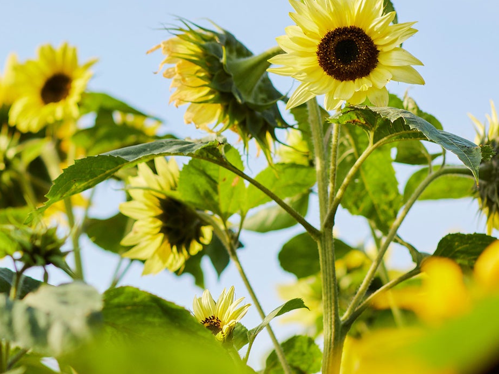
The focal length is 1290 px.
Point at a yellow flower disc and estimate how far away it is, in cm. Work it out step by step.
Position in the image: (345, 46)
Endpoints: (270, 59), (413, 56)
Apparent size = sqrt((413 - 270)**2 + (59 - 56)**2) = 143 px
Real size ~ 13.0 cm
Depth = focal length * real size / apparent size = 1290 * 13.0 / 143 = 117.3 cm
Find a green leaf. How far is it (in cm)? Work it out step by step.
Position in the image: (119, 161)
Endpoints: (50, 188), (219, 140)
Apparent size = sqrt((219 - 50)**2 + (188 - 140)**2) = 176 px
Real size ~ 14.8 cm
Depth = focal length * real size / apparent size = 1290 * 14.8 / 176 = 108.5 cm
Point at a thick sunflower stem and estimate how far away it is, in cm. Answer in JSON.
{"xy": [325, 252], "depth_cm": 111.2}
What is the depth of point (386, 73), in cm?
116.8
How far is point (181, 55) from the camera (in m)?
1.293
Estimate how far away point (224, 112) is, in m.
1.289
